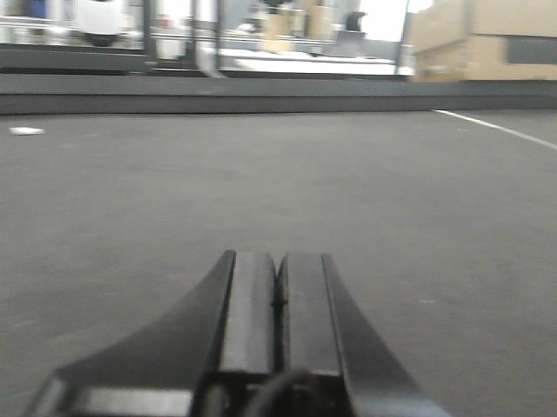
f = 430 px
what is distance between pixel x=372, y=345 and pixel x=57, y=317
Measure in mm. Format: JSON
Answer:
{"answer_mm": 294}
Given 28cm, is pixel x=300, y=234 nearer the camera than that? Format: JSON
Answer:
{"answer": false}
